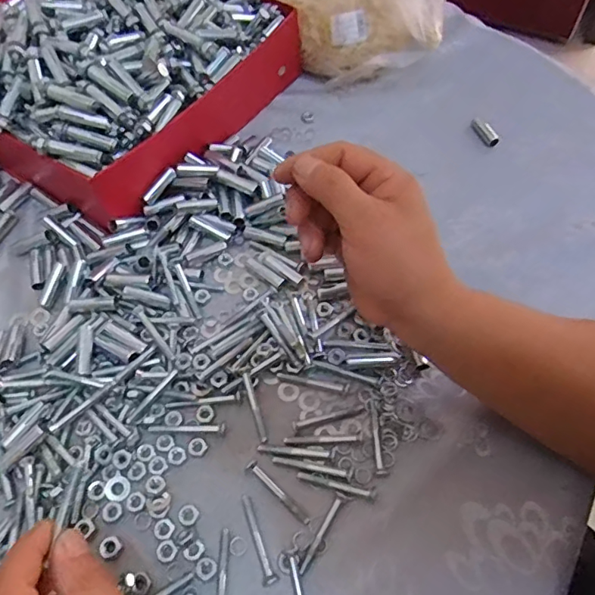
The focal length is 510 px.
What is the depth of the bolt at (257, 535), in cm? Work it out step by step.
Edges: (247, 495), (271, 584)
Real size ≈ 6.0 cm
Size in the image = √((271 − 247)² + (584 − 495)²) = 92 px
Depth = focal length × real size ÷ size in the image = 510 × 6.0 ÷ 92 = 33.3 cm
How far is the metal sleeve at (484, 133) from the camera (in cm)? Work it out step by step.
Edges: (474, 118), (495, 145)
Real size ≈ 3.6 cm
Size in the image = √((495 − 474)² + (145 − 118)²) = 34 px
Depth = focal length × real size ÷ size in the image = 510 × 3.6 ÷ 34 = 54.0 cm
